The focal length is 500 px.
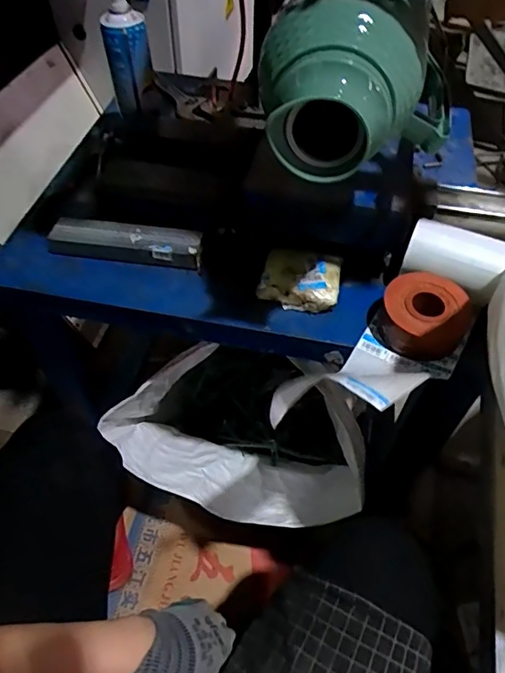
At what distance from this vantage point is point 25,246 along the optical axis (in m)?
0.698

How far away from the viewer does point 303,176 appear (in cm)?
42.3

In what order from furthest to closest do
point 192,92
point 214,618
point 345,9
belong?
1. point 192,92
2. point 214,618
3. point 345,9

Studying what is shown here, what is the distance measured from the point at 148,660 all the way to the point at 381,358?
0.388 metres

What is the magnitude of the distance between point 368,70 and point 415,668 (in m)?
0.518

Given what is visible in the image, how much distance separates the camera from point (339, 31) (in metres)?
0.390

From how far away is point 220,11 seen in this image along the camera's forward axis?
144.6 centimetres

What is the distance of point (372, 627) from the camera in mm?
446

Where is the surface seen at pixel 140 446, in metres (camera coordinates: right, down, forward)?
(-0.196, 0.191, 0.880)

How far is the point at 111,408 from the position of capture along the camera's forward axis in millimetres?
802

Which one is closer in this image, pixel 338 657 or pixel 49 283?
pixel 338 657

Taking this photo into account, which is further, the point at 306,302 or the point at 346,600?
the point at 306,302

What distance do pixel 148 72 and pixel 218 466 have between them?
2.297 feet

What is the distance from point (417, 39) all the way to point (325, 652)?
1.725ft

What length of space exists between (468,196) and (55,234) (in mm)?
546

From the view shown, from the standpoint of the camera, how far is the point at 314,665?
441 mm

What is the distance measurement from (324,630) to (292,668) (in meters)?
0.042

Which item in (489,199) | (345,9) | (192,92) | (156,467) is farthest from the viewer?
(192,92)

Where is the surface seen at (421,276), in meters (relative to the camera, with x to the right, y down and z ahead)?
(0.203, -0.072, 0.607)

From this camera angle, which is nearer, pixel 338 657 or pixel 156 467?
pixel 338 657

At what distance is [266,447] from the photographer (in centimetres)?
96.9

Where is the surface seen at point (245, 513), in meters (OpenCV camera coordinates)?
(-0.011, 0.285, 0.814)

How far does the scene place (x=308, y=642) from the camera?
1.490 feet
